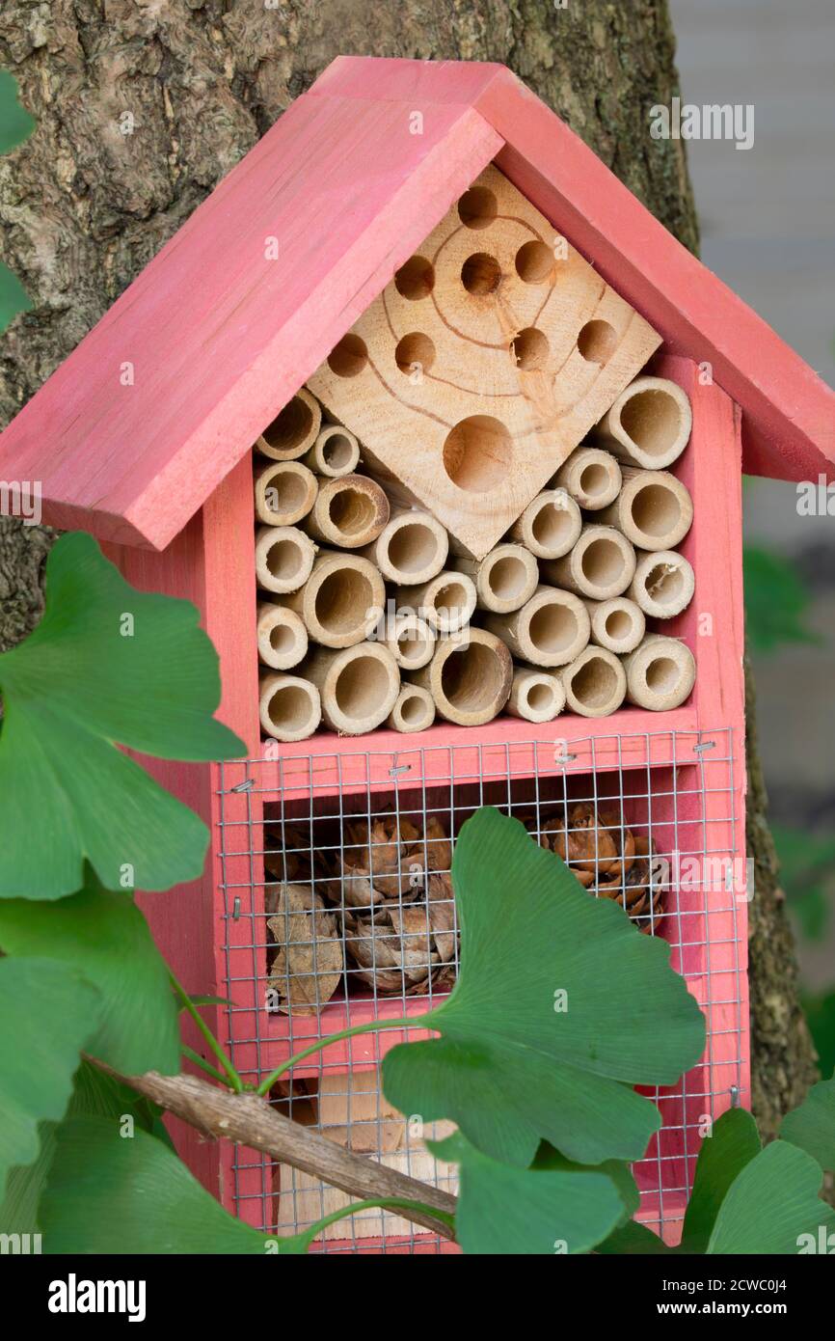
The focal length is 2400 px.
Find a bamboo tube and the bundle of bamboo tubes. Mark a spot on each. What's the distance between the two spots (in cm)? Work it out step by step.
Bamboo tube: pixel (545, 628), depth ≈ 56.0 cm
Bundle of bamboo tubes: pixel (460, 609), depth ≈ 53.8 cm
Offset across the image ≈ 2.0 cm
Depth offset = 56.0 − 53.8 = 2.2 cm
Total distance = √(offset across the image² + depth offset²) = √(2.0² + 2.2²) = 3.0 cm
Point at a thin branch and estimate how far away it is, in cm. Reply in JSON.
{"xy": [289, 1144], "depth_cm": 47.7}
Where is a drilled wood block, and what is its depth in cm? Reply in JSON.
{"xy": [483, 362], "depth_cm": 53.4}
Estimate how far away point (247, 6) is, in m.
0.62
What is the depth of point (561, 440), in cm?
54.0
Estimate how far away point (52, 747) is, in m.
0.45
